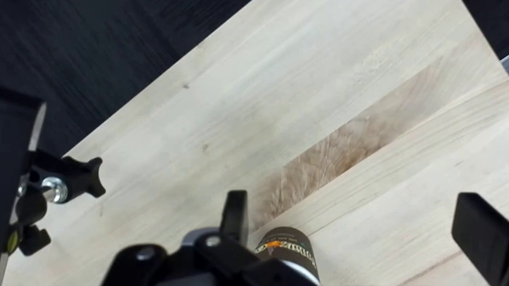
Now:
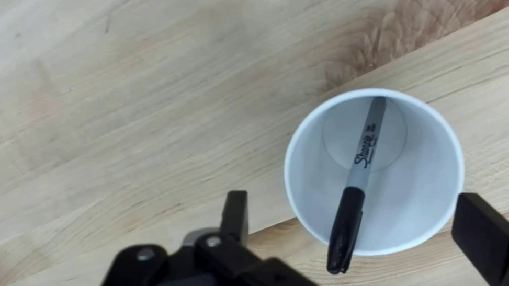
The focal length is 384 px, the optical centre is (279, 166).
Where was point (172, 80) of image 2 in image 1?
[151, 238]
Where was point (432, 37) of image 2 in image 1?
[313, 189]
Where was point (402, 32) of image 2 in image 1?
[294, 188]
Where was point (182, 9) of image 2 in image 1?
[150, 194]
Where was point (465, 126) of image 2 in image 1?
[349, 238]
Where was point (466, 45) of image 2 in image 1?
[336, 190]
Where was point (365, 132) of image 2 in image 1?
hidden
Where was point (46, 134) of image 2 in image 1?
out of view
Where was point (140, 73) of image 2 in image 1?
[128, 237]
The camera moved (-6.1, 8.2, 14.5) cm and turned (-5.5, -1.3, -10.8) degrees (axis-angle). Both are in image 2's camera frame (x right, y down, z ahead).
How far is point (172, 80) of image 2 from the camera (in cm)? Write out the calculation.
Match in image 1: (151, 238)
Lens distortion: small
With the camera's turn undone = (151, 238) rotated by (5.5, 1.3, 10.8) degrees = (154, 176)
Disparity in y = 176 - 80 = 96 px
Pixels from centre = 176 - 166 = 10 px
Depth = (focal length * move down - pixels from centre * move ahead) / disparity = (384 * 8.2 - 10 * 14.5) / 96 = (3148.8 - 145) / 96 = 3003.8 / 96 = 31.3 cm
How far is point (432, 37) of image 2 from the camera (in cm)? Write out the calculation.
Match in image 1: (313, 189)
Lens distortion: small
With the camera's turn undone = (313, 189) rotated by (5.5, 1.3, 10.8) degrees = (320, 159)
Disparity in y = 159 - 37 = 122 px
Pixels from centre = 159 - 166 = -7 px
Depth = (focal length * move down - pixels from centre * move ahead) / disparity = (384 * 8.2 - (-7) * 14.5) / 122 = (3148.8 - (-101.5)) / 122 = 3250.3 / 122 = 26.6 cm
